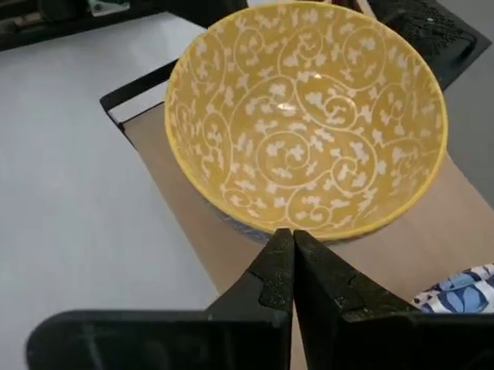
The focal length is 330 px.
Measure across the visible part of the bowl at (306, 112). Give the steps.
True size ≈ 12.7 cm
Edge pixels: (166, 101), (446, 137)
Size in the image = √((446 - 166)² + (137 - 101)²) = 282 px
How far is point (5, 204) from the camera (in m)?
0.396
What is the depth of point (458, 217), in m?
0.246
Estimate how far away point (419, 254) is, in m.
0.238
